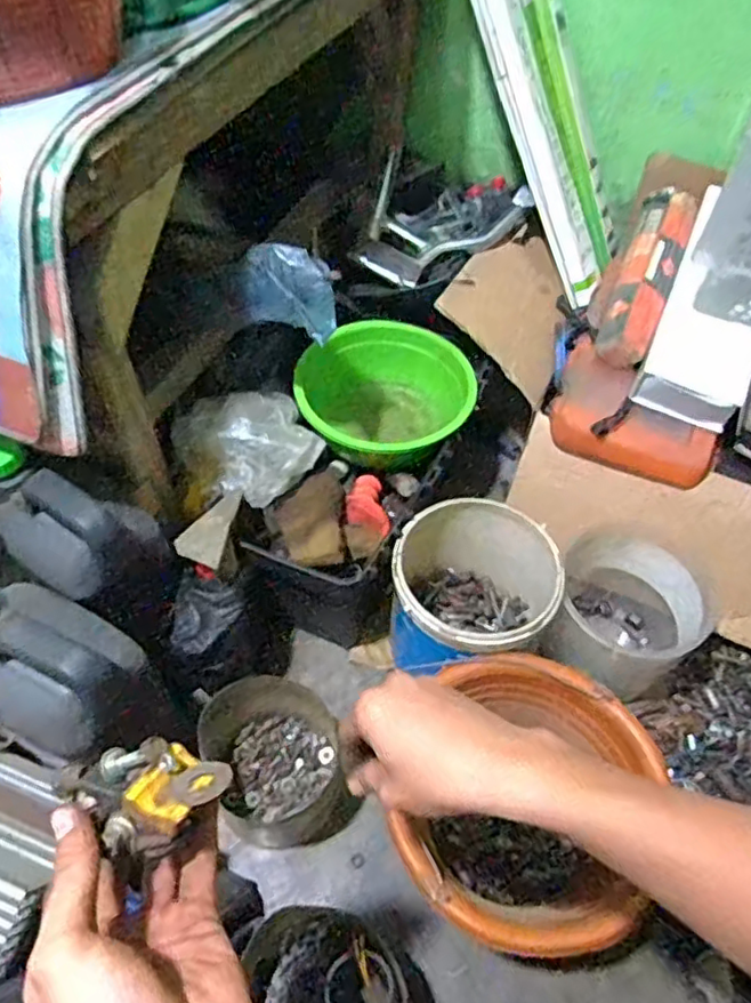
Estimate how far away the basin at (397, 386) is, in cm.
90.8
